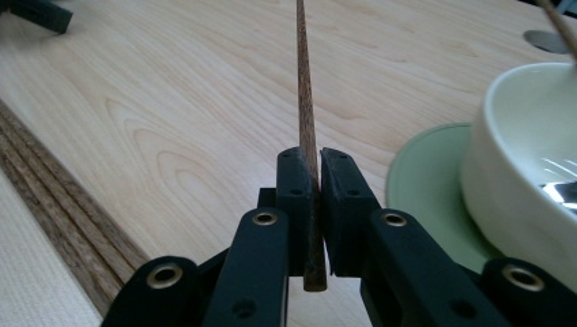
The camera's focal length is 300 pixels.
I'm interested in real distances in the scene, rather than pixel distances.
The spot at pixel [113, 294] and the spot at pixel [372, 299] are 12.8 cm apart.
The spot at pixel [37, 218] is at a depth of 16.4 cm.
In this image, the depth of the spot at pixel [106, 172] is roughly 18.8 cm.
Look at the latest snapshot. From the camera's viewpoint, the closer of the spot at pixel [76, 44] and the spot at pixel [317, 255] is the spot at pixel [317, 255].
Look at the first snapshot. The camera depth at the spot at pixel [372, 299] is 7.1 cm.
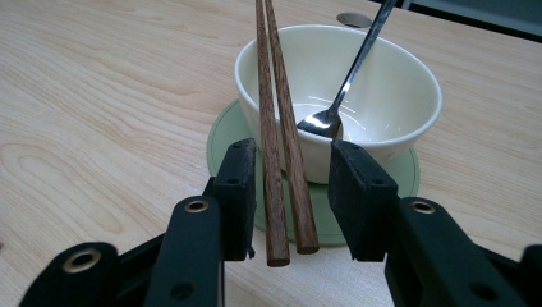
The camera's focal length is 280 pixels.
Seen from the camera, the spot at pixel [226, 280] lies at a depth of 15.1 cm.
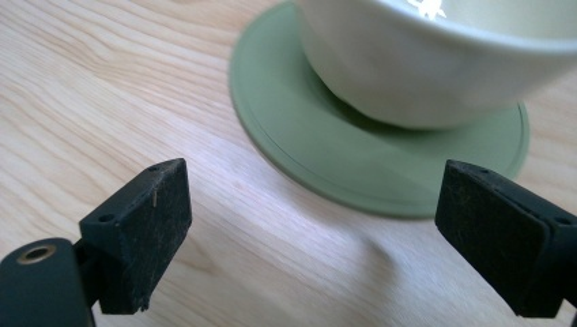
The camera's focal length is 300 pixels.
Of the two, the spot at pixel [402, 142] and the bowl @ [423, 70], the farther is the spot at pixel [402, 142].
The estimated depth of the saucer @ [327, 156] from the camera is 12.9 cm.
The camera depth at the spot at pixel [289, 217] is 11.7 cm.
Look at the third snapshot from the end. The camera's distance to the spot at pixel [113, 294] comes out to 14.0 cm.
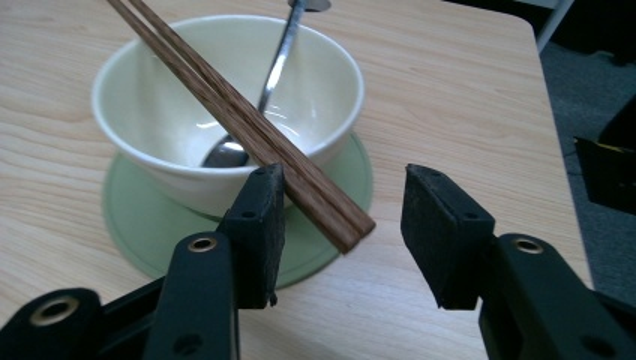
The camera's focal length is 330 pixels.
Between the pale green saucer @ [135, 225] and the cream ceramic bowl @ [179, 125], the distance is 6.2 cm.
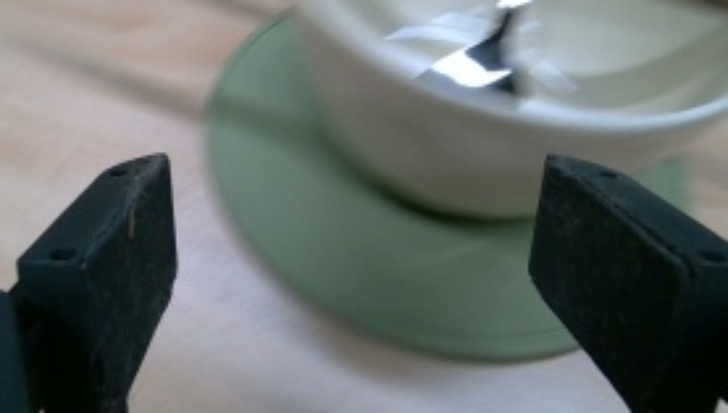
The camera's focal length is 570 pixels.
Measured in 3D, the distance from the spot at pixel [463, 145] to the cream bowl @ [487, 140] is 0.6 cm.
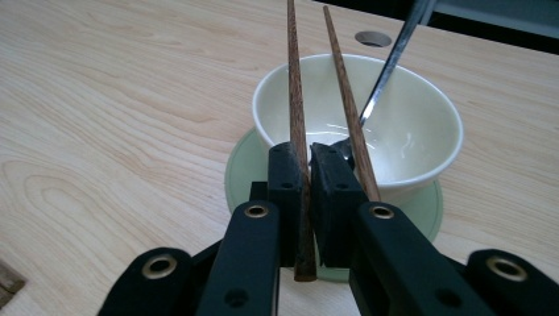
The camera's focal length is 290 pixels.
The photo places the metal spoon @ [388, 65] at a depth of 20.0 cm.
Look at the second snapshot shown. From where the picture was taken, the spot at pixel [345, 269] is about 15.8 cm away.
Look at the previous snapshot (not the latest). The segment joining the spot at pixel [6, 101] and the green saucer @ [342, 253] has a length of 12.7 cm.
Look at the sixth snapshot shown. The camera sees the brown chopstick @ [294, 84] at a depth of 15.9 cm.
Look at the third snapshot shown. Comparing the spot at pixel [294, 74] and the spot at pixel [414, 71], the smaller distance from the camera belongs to the spot at pixel [414, 71].
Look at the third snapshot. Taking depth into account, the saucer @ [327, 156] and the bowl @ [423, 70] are 5.5 cm apart.
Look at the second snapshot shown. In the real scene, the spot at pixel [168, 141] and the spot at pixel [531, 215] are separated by 26.5 cm, point to point.
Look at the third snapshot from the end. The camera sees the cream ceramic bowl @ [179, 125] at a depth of 19.3 cm.
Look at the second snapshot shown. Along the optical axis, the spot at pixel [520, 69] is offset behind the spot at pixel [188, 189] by 13.3 cm.
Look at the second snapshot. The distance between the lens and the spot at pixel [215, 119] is 23.5 cm.
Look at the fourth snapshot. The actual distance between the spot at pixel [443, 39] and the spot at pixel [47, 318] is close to 37.3 cm.
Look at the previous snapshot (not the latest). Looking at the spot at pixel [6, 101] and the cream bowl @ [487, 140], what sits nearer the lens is the cream bowl @ [487, 140].
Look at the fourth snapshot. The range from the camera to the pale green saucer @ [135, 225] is 17.3 cm.
